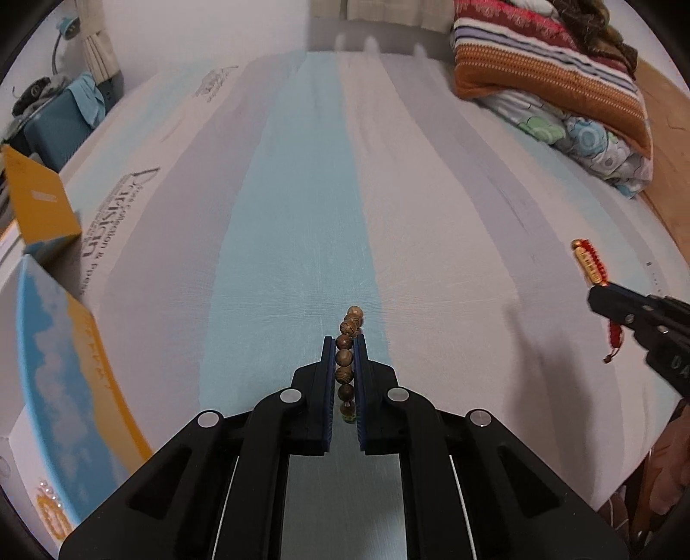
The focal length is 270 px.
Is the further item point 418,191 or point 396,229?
point 418,191

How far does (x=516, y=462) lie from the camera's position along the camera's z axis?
4.4 cm

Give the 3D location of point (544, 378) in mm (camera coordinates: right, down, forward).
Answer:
(193, 91, 188)

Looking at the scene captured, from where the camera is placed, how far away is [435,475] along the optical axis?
0.146 ft

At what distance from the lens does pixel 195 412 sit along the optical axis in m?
0.167

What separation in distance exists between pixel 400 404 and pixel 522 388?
0.635 ft

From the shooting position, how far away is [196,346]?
195 millimetres

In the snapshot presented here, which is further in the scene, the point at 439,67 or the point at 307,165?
the point at 439,67

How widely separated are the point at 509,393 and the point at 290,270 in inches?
8.95

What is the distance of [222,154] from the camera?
357 mm

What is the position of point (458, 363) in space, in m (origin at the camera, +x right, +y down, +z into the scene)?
(0.096, 0.066, 0.199)

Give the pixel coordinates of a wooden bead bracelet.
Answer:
(345,360)

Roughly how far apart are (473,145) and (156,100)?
899 mm

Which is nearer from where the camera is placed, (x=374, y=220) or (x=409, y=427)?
(x=409, y=427)

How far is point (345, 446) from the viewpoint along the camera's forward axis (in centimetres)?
16.4

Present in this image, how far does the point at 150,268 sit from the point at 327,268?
0.644ft

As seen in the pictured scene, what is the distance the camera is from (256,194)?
299mm

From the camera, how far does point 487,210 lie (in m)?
0.307
